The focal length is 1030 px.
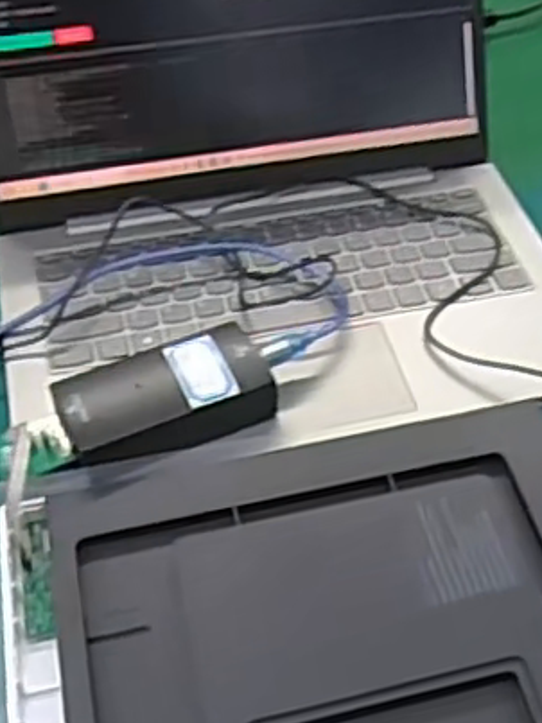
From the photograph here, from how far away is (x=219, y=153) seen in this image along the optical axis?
2.232 ft

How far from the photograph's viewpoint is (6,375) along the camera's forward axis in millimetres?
573

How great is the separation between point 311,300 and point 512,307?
0.386 feet

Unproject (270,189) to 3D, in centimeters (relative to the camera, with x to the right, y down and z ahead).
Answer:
(0.0, -11.0, 68.1)

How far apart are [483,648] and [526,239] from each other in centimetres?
30.4

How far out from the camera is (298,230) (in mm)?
658

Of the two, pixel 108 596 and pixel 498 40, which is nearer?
pixel 108 596

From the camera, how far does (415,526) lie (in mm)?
472

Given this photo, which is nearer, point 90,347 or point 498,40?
point 90,347

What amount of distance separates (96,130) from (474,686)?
415mm

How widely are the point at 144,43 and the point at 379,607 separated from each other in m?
0.38

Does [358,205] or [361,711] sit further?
[358,205]

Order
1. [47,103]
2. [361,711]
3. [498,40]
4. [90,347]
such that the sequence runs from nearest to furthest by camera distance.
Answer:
[361,711], [90,347], [47,103], [498,40]

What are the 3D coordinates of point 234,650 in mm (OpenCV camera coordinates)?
(-16, 123, 433)

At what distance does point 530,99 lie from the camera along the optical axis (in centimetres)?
80.9

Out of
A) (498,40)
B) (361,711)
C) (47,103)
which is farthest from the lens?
(498,40)

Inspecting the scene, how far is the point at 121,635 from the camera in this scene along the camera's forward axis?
0.45 meters

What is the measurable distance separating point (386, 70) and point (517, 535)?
1.141 ft

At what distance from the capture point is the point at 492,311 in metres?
0.60

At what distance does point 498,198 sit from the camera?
2.216 feet

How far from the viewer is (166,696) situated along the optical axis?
16.54 inches

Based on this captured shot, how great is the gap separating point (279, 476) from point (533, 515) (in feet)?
0.41

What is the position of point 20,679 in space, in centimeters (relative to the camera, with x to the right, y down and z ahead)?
(-10.8, 13.8, 44.7)
